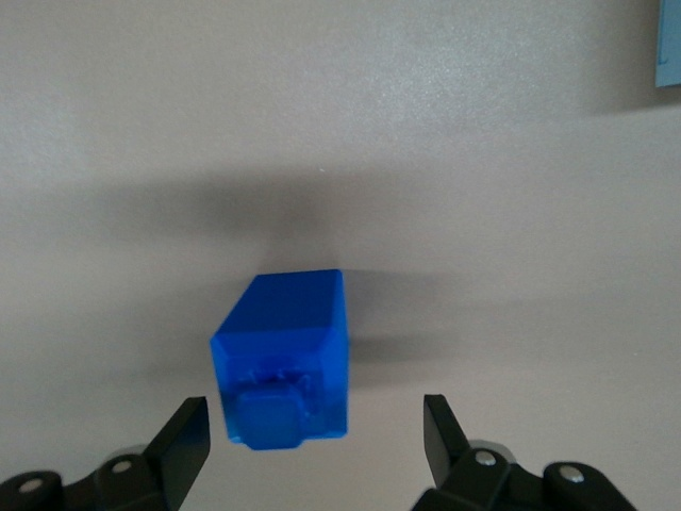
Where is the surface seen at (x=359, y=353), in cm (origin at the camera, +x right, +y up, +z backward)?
(0.7, -5.2, -21.6)

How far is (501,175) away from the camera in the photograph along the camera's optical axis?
0.624ft

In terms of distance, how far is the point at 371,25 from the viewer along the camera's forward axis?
174 mm

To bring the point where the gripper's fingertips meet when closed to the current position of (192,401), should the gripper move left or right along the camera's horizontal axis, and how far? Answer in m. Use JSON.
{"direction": "left", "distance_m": 0.041}

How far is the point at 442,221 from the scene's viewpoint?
196 millimetres

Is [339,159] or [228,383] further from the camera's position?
[339,159]

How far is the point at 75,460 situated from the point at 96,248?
0.434 feet

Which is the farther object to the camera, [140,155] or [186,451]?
[140,155]

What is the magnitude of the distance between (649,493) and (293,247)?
251 mm

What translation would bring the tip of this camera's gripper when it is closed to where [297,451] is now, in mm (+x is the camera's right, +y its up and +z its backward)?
(-18, -59, -78)

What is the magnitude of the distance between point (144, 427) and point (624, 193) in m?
0.28

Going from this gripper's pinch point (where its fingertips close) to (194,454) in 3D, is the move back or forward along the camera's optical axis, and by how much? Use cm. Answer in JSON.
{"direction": "back", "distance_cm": 2.6}

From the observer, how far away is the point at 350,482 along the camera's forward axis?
0.24m

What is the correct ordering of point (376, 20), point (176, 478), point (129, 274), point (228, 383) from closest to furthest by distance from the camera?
1. point (176, 478)
2. point (228, 383)
3. point (376, 20)
4. point (129, 274)

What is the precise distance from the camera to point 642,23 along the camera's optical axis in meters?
0.17

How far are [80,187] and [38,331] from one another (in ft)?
0.27

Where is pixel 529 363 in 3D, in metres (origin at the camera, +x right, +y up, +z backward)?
(0.098, -0.057, -0.216)

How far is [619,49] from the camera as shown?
17.5 cm

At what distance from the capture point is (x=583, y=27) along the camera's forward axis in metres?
0.17

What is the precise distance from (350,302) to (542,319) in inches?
3.89

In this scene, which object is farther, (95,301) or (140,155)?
(95,301)

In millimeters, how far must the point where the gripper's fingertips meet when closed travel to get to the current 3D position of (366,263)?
72

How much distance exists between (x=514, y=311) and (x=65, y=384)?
0.802 ft

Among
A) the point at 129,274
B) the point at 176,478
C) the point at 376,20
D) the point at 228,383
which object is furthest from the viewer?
the point at 129,274

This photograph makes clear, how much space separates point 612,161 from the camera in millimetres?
188

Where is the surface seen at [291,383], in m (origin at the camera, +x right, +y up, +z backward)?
(-0.018, -0.043, -0.139)

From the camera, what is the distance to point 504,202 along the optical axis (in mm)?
193
